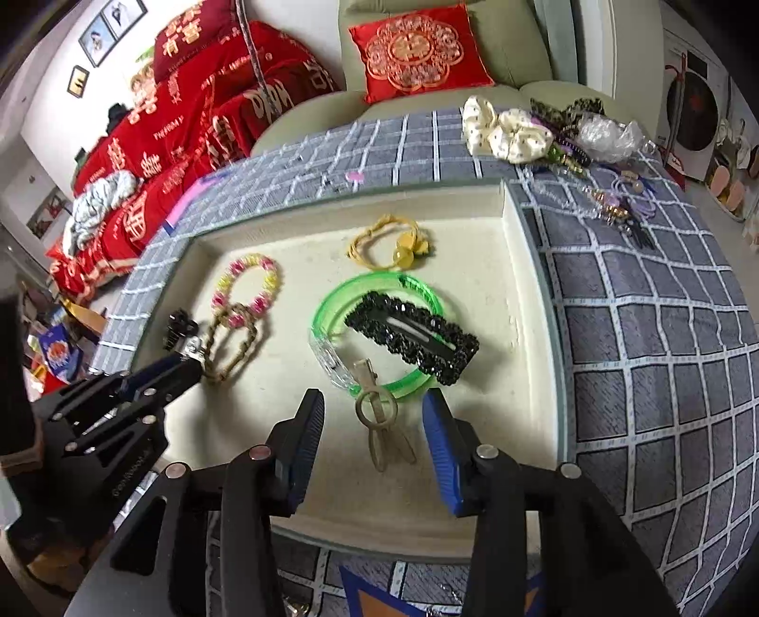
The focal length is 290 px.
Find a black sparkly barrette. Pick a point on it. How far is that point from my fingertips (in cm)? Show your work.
Where the fingertips would meet: at (374, 404), depth ~ 12.9 cm
Black sparkly barrette: at (430, 343), depth ~ 13.6 cm
Forward = object depth - fingertip depth = 13.6 - 12.9 = 0.7 cm
Right of the fingertips ~ 2.7 cm
Down from the fingertips ~ -2.7 cm
Distance = sqrt(forward**2 + right**2 + down**2) = sqrt(0.7**2 + 2.7**2 + (-2.7)**2) = 3.9 cm
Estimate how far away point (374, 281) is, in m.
0.18
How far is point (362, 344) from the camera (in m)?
0.17
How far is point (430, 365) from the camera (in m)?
0.13
